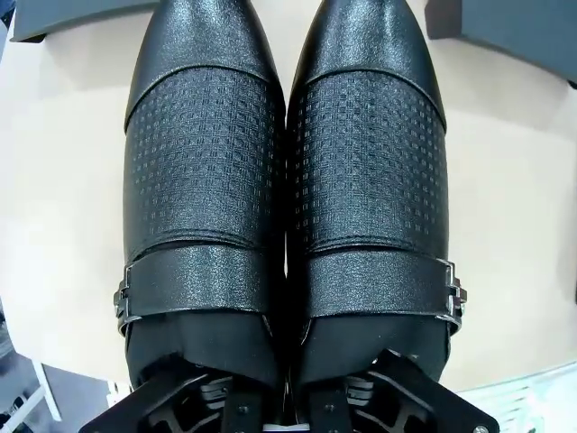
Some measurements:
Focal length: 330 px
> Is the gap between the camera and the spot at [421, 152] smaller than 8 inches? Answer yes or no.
Yes.
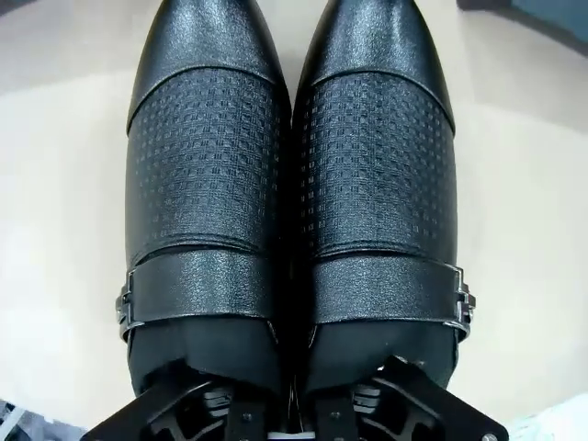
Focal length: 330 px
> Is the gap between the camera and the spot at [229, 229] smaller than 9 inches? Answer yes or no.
Yes.
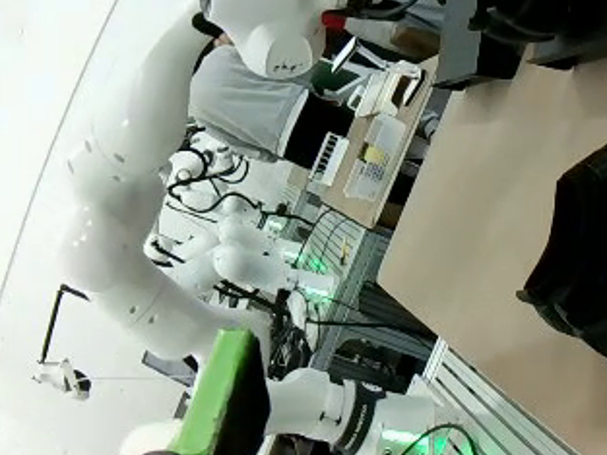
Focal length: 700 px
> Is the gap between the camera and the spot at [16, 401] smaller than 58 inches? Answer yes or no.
No.
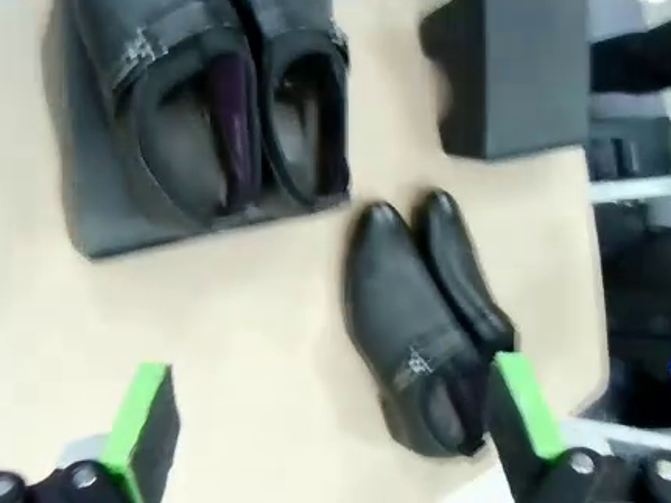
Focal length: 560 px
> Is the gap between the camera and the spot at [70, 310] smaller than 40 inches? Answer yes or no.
Yes.
